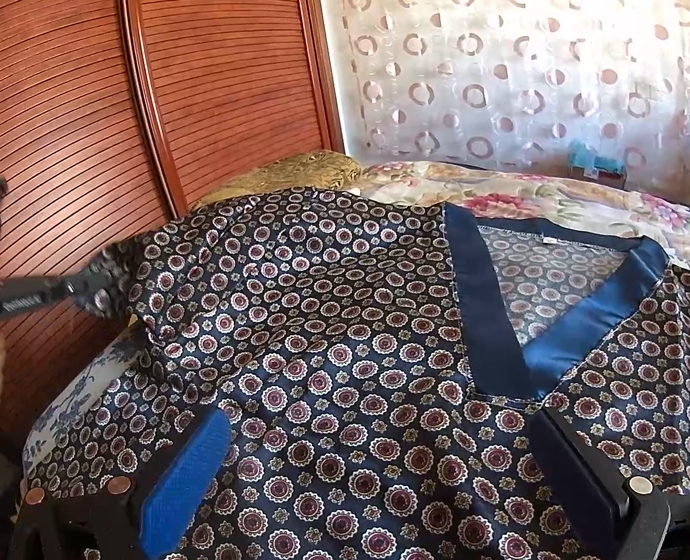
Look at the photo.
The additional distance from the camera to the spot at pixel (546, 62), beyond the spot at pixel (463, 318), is 1205 mm.
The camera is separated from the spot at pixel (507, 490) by 136 mm.
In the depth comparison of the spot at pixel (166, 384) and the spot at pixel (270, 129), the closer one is the spot at pixel (166, 384).
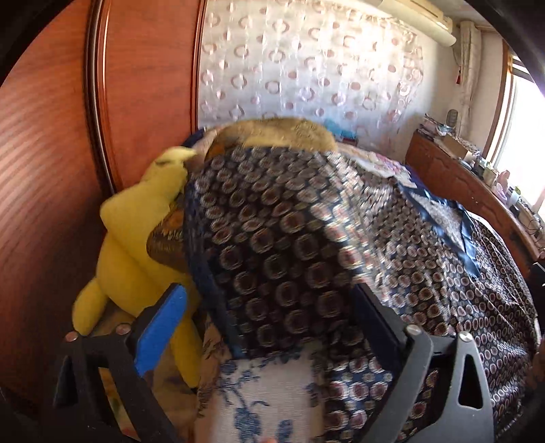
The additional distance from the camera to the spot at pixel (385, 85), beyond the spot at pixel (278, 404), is 1355 mm.
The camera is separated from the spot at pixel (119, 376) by 39 mm.
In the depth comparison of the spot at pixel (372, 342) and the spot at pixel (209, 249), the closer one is the spot at pixel (372, 342).
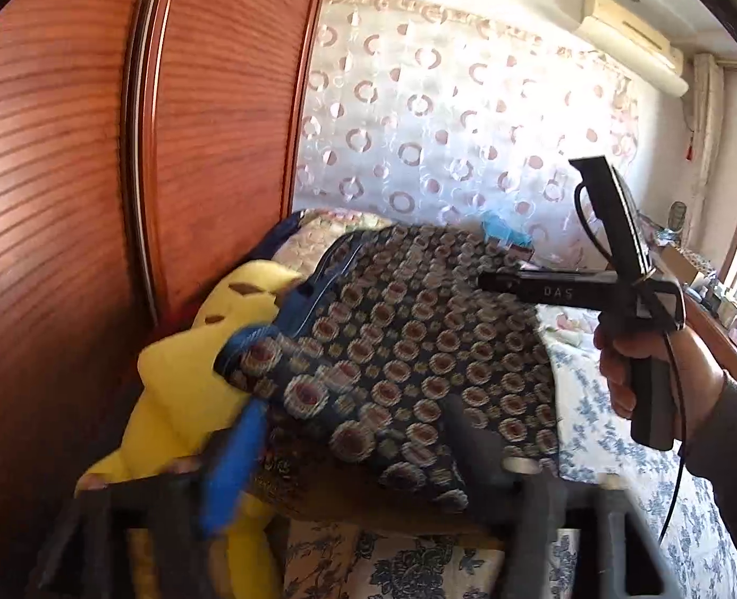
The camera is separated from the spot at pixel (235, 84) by 562 mm.
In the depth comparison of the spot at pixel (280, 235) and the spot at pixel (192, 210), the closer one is the spot at pixel (192, 210).
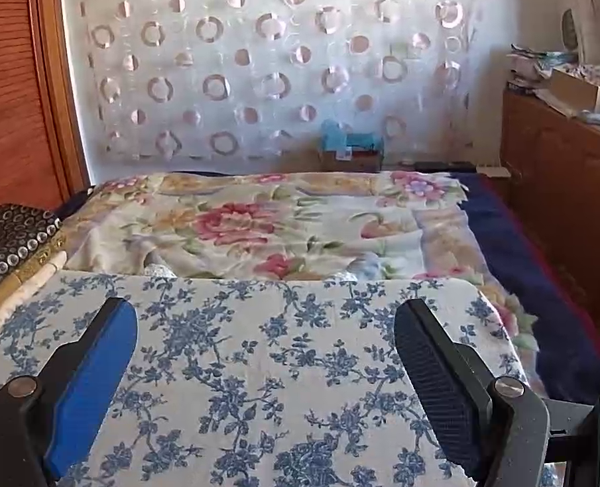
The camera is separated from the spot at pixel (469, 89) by 2023 mm.
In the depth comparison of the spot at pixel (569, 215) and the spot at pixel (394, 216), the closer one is the spot at pixel (394, 216).
